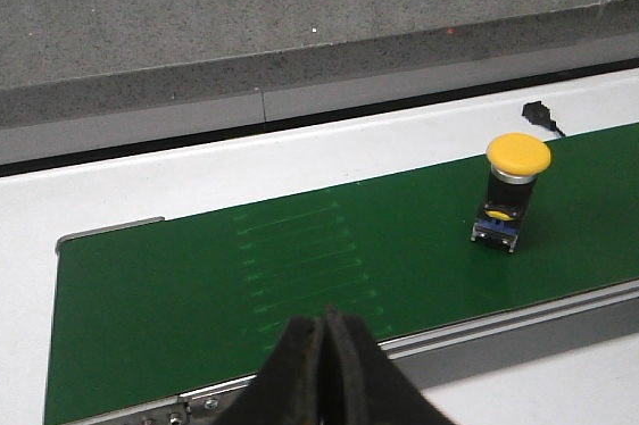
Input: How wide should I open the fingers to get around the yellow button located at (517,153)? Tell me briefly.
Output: About 0.037 m, judging by the image.
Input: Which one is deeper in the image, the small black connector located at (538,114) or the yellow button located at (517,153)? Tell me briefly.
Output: The small black connector.
